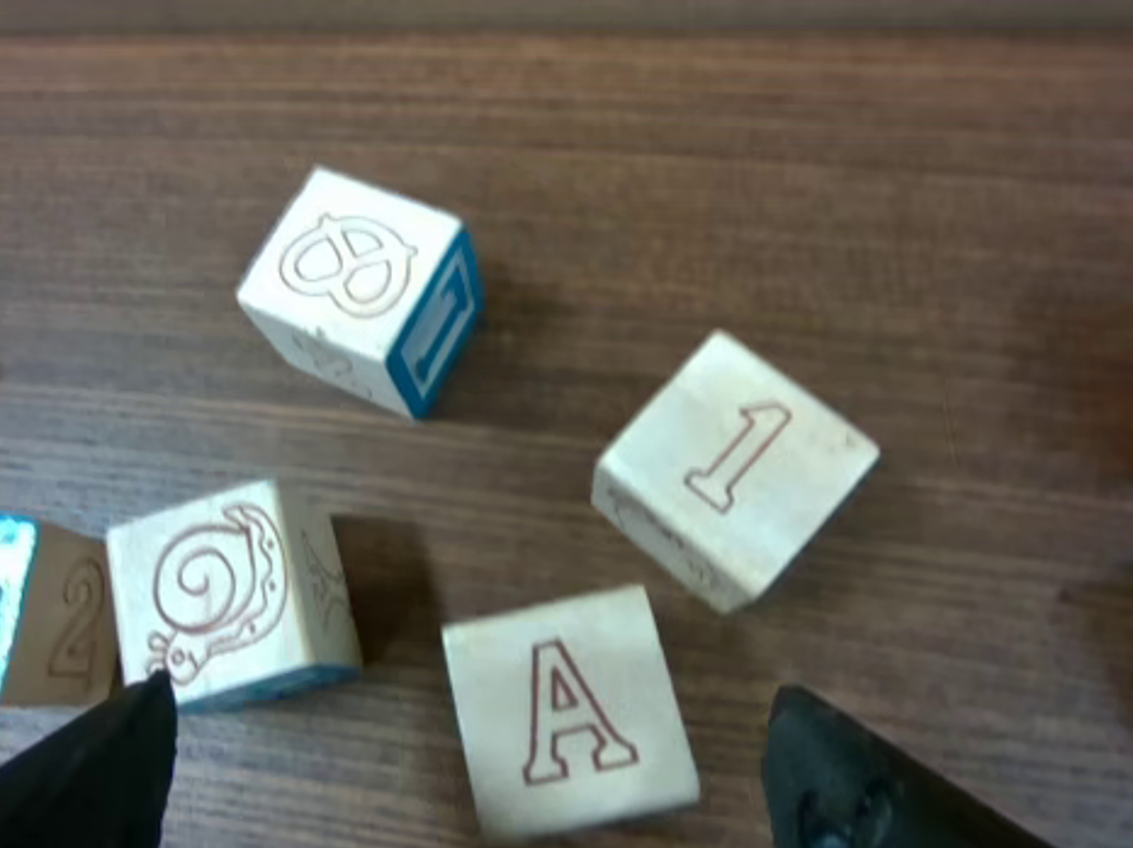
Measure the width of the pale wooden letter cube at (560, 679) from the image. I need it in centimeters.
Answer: around 3.0 centimeters
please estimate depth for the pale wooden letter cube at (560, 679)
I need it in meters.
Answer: around 0.111 meters
